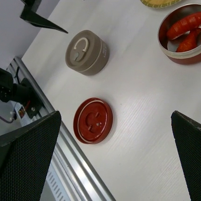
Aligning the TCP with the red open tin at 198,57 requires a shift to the right.
